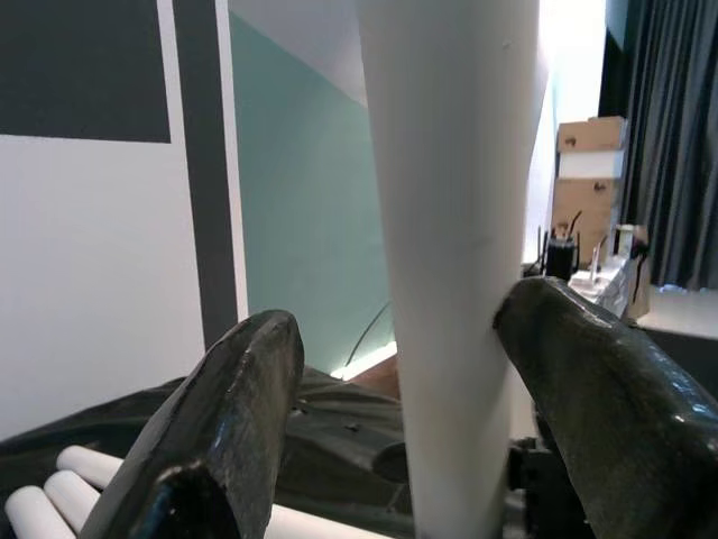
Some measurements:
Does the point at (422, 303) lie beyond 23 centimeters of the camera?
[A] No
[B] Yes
A
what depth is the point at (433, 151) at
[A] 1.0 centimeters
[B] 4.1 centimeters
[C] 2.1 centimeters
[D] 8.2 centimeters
D
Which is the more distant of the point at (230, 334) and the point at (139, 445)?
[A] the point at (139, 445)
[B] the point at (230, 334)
B
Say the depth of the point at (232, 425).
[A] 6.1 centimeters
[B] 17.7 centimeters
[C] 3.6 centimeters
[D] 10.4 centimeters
A
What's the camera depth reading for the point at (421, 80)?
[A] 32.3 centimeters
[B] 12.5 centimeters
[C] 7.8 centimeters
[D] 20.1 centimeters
C
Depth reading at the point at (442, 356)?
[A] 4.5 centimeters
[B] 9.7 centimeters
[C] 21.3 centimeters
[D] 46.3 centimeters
B
